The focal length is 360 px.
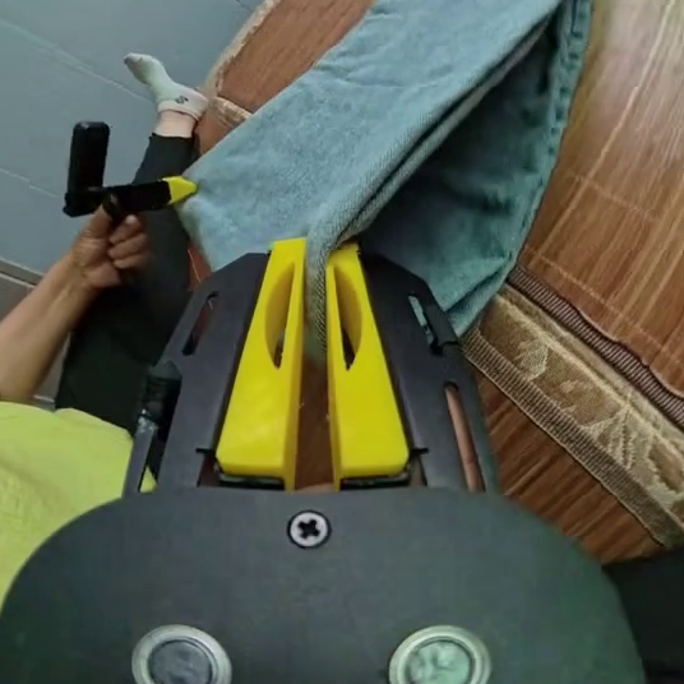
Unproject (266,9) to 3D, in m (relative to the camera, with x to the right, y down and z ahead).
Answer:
(-0.180, -0.802, 0.610)

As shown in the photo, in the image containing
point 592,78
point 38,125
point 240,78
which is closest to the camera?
point 592,78

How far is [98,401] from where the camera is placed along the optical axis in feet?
1.458

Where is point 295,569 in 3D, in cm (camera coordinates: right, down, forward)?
(-0.6, 3.4, 4.8)

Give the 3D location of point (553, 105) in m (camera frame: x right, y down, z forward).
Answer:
(0.184, -0.186, 0.226)

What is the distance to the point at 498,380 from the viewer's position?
25.4cm

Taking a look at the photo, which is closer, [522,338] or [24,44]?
[522,338]

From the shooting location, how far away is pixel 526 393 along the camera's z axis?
0.242 meters

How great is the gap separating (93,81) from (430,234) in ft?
4.549

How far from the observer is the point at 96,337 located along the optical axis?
1.592 feet

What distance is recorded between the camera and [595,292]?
0.221 m

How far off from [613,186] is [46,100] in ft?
5.098

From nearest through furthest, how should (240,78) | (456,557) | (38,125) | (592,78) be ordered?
(456,557), (592,78), (240,78), (38,125)

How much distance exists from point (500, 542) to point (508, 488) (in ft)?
0.752

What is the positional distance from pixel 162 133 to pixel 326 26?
17.64 inches

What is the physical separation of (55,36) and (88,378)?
48.96 inches

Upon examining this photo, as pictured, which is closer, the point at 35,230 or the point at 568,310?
the point at 568,310

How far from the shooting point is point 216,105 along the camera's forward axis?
650 mm

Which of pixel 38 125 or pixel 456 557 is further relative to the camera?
pixel 38 125

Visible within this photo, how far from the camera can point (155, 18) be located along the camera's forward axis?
2.671 feet

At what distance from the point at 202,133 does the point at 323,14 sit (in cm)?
37.7

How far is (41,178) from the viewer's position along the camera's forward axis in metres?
0.947

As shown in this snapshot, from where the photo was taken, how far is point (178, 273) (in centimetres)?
56.6
